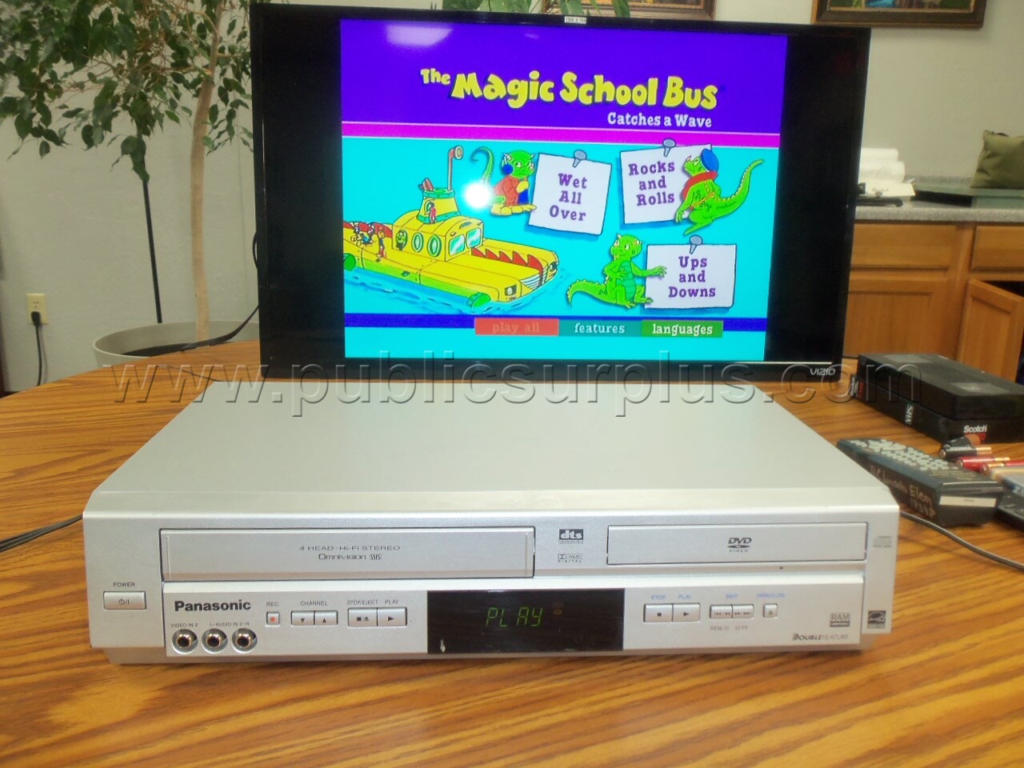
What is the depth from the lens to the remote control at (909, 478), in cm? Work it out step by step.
Edge pixels: (837, 448), (996, 510)
True span across the view ~ 14.8 cm
Apparent span = sqrt((996 - 837)**2 + (510 - 448)**2) = 171 px
Focal length ~ 860 px
Depth = focal length * true span / apparent span = 860 * 14.8 / 171 = 74.4 cm
